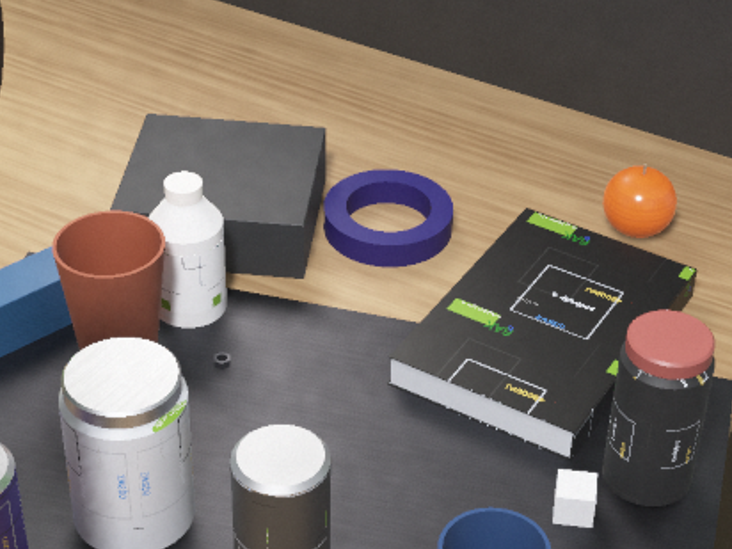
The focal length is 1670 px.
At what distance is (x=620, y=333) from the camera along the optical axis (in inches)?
52.91

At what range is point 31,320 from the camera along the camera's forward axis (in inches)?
53.24

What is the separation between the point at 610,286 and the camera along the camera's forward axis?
1391 millimetres

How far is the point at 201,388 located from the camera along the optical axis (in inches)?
52.21

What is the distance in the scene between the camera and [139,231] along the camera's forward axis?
132.4cm

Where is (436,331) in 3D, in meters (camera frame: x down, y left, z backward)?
(0.046, -0.056, -1.341)

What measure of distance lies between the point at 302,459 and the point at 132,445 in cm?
11.6

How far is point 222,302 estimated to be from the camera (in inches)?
54.86

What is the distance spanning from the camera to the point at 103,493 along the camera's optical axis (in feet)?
3.74

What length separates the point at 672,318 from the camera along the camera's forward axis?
1182mm

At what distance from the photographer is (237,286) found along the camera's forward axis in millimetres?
1429

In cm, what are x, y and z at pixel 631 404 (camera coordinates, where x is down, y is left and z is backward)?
(9.2, -18.8, -117.7)

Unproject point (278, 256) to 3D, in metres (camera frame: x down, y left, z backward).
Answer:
(-0.015, 0.075, -1.426)

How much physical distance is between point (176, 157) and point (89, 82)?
24.7cm
